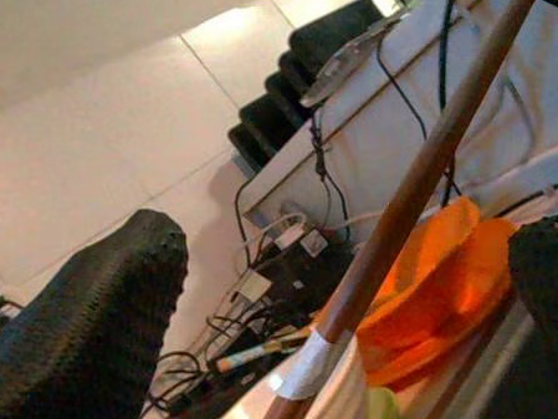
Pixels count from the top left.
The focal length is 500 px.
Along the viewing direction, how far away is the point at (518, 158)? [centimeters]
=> roughly 51.0 centimeters
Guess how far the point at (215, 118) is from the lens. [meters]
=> roughly 1.046 meters
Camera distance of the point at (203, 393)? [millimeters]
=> roughly 726 millimeters
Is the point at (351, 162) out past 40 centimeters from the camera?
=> yep
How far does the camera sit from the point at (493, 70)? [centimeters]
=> roughly 12.7 centimeters
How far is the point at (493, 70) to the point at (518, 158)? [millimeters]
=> roughly 432 millimeters
